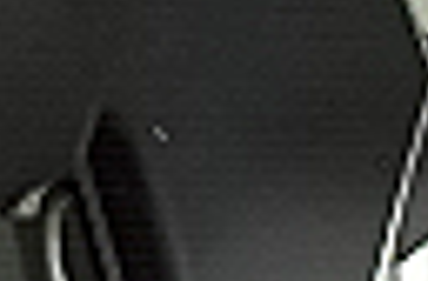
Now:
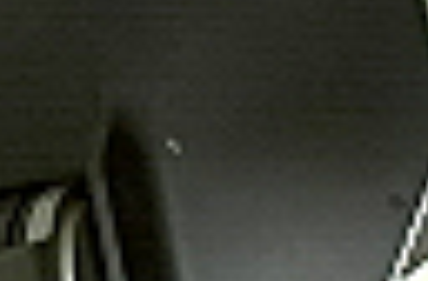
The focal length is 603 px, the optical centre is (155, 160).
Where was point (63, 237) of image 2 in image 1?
[49, 221]
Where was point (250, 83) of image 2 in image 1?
[228, 65]
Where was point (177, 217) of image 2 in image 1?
[167, 203]
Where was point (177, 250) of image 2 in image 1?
[170, 236]
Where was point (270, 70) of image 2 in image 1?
[246, 49]
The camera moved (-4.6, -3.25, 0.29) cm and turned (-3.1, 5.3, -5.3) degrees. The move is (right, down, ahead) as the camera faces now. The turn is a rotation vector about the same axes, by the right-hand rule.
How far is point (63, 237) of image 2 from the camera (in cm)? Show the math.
Same point in image 1: (49, 221)
Lens distortion: small
Corrected for the turn = (49, 221) rotated by (3.1, -5.3, 5.3) degrees = (-13, 176)
Disparity in x = -13 - 63 = -76 px
Pixels from centre = -13 - 155 = -168 px
Depth = (focal length · move right - pixels from centre · move ahead) / disparity = (603 · (-4.6) - (-168) · 0.29) / (-76) = (-2773.8 - (-48.72)) / (-76) = -2725.08 / (-76) = 35.9 cm
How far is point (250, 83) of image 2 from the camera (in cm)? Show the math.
Same point in image 1: (228, 65)
Lens distortion: small
Corrected for the turn = (228, 65) rotated by (3.1, -5.3, 5.3) degrees = (182, 37)
Disparity in x = 182 - 250 = -68 px
Pixels from centre = 182 - 155 = 27 px
Depth = (focal length · move right - pixels from centre · move ahead) / disparity = (603 · (-4.6) - 27 · 0.29) / (-68) = (-2773.8 - 7.83) / (-68) = -2781.63 / (-68) = 40.9 cm
